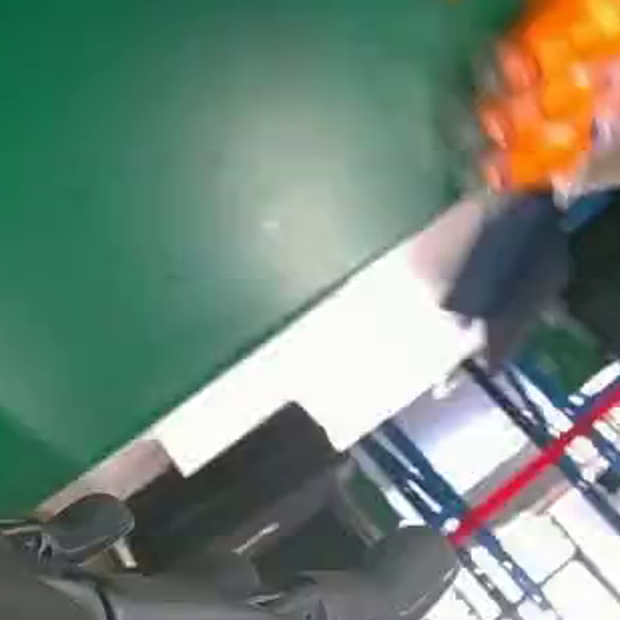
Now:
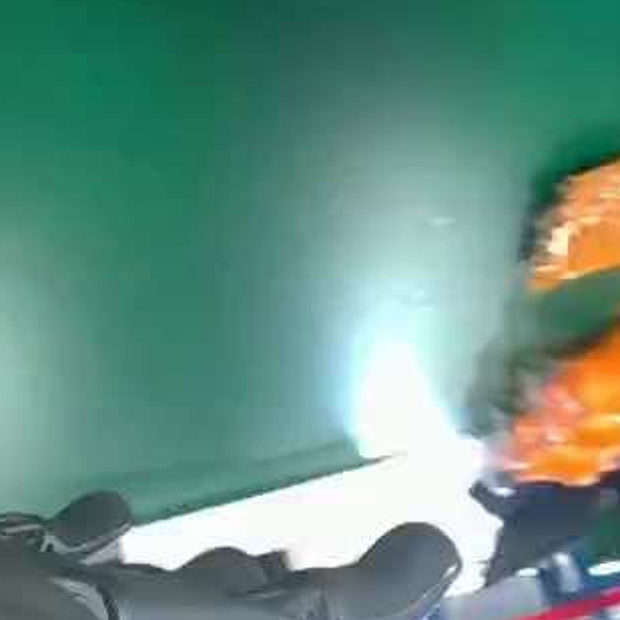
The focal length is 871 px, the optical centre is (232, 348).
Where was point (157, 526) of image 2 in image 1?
[191, 403]
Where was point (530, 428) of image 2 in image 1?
[487, 160]
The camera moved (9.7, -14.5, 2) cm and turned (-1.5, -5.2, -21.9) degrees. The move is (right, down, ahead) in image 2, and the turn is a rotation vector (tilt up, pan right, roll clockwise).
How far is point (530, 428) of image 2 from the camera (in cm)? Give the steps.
Match in image 1: (487, 160)
Lens distortion: small
With the camera's turn undone = (487, 160) rotated by (1.5, 5.2, 21.9) degrees = (634, 258)
Disparity in y = 258 − 428 = -170 px
Pixels from centre = 258 − 348 = -90 px
Depth = (focal length × move down − pixels from centre × move ahead) / disparity = (871 × (-14.5) − (-90) × 2) / (-170) = (-12629.5 − (-180)) / (-170) = -12449.5 / (-170) = 73.2 cm
